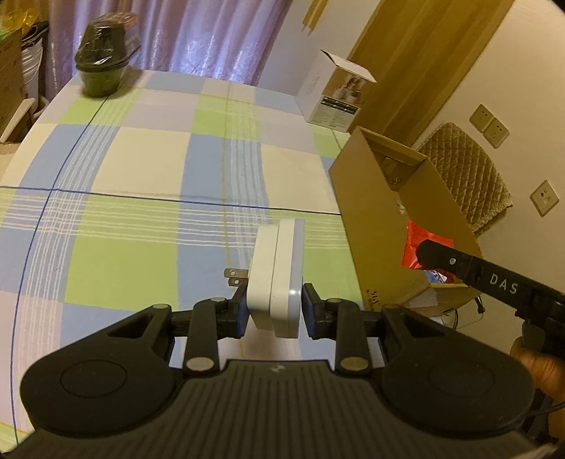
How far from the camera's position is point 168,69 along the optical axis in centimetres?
128.8

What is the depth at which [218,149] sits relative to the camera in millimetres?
480

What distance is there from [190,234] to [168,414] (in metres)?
0.331

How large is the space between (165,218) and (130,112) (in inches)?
11.23

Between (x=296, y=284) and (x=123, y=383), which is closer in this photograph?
(x=123, y=383)

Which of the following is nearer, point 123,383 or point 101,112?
point 123,383

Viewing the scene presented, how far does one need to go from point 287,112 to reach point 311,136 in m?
0.106

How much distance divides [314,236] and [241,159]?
19.8 cm

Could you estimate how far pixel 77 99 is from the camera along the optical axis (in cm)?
41.5

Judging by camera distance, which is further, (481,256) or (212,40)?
(212,40)

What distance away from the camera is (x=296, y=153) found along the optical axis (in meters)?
0.562

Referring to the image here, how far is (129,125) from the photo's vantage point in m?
0.431

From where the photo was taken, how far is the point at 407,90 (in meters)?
0.789

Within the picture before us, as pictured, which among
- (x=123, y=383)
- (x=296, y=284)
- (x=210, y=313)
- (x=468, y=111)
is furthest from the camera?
(x=468, y=111)

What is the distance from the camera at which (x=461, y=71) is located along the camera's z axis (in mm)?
719

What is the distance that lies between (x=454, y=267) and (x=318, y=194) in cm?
35.9

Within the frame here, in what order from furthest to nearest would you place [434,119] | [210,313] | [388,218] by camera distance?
[434,119] → [388,218] → [210,313]

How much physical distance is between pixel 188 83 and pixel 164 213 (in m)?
0.423

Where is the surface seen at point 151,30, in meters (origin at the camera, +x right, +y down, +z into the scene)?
(-0.692, -1.062, 1.016)

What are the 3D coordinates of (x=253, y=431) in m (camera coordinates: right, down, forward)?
(-0.005, 0.040, 0.040)

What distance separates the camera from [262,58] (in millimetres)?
1346

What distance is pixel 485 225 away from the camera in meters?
0.709

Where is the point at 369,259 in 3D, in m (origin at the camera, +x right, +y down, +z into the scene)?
(0.141, 0.052, 0.391)
